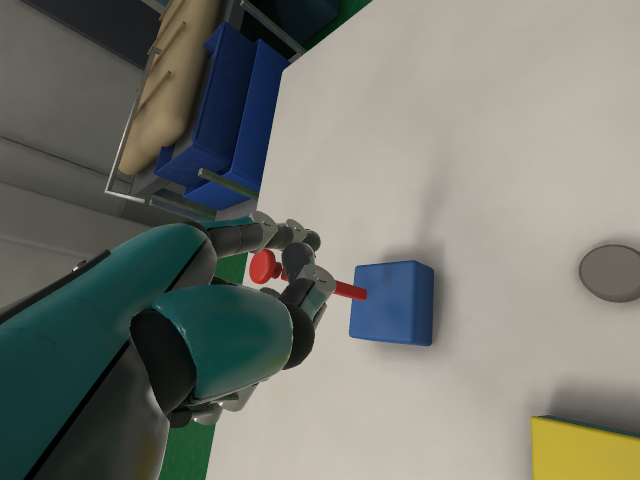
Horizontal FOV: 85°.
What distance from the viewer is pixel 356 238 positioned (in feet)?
1.886

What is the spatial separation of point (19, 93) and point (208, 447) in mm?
2933

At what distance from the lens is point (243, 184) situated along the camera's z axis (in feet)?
5.216

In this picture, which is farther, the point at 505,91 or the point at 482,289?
the point at 505,91

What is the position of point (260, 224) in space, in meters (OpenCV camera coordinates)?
(-0.019, -0.005, 0.110)

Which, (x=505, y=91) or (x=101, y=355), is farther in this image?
(x=505, y=91)

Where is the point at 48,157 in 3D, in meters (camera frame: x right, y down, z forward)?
(-2.141, -0.651, 2.735)

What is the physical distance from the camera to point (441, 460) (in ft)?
1.255

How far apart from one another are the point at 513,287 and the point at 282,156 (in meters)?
0.600

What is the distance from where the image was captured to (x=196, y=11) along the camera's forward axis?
175.6cm

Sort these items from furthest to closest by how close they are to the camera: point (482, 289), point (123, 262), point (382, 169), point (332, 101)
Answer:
point (332, 101) > point (382, 169) > point (482, 289) > point (123, 262)

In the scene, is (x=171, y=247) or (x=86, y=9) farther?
(x=86, y=9)

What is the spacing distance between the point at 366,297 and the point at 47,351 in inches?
15.30

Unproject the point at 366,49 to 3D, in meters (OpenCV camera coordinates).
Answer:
(0.095, -0.389, 0.709)

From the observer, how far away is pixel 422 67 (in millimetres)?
578

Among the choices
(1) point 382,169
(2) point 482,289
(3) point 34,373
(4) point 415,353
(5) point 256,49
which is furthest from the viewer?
(5) point 256,49

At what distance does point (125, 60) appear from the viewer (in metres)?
3.206

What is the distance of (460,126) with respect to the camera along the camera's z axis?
0.490 meters

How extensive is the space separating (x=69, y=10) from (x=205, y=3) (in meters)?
2.021

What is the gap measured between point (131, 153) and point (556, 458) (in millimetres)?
2162

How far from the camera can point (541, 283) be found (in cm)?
36.2

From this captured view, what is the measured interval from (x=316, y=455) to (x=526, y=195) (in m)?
0.452

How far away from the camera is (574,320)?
13.10 inches
